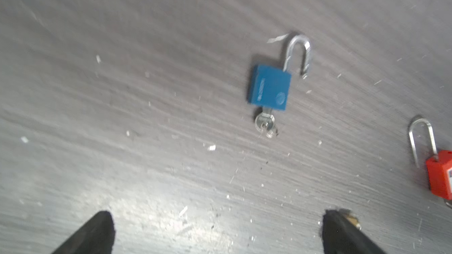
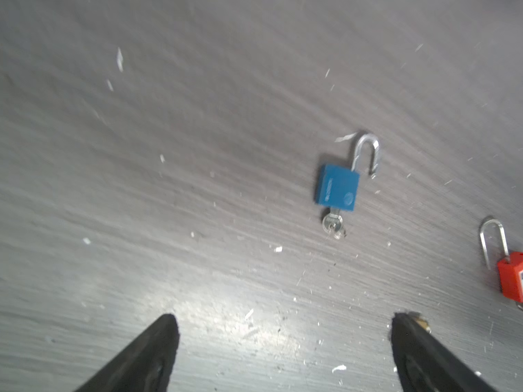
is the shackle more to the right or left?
Right
